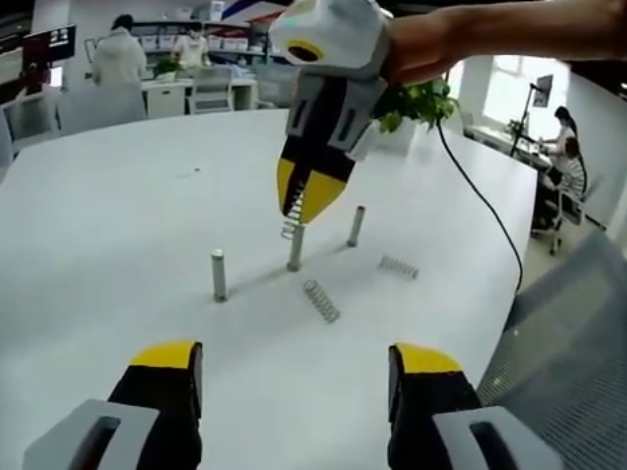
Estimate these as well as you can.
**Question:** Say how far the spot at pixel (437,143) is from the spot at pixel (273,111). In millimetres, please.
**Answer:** Approx. 799 mm

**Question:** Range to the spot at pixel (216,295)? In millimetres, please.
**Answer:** Approx. 272 mm

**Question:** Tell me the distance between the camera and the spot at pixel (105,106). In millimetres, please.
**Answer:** Approx. 912 mm

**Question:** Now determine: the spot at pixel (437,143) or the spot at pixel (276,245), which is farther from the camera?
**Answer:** The spot at pixel (437,143)

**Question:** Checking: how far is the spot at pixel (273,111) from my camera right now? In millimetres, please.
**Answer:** Approx. 1232 mm

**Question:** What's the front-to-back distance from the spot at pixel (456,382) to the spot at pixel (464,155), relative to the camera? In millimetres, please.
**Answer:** Approx. 1052 mm

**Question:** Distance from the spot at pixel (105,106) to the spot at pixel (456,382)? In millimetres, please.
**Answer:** Approx. 1422 mm

